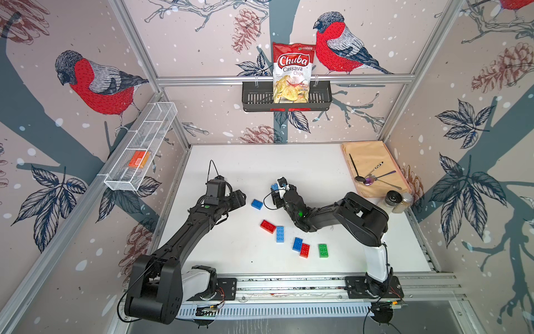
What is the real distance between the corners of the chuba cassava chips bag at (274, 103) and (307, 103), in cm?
14.9
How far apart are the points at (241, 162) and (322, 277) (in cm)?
68.4
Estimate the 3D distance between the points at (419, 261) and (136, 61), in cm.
143.4
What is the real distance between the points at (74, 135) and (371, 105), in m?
1.245
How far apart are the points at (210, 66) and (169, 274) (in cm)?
84.8
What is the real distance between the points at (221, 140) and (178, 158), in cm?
27.5
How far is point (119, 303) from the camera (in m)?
0.391
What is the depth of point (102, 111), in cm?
67.3
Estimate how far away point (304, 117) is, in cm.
116.9
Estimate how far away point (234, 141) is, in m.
1.262
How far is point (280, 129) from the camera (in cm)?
121.6
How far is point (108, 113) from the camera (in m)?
0.709
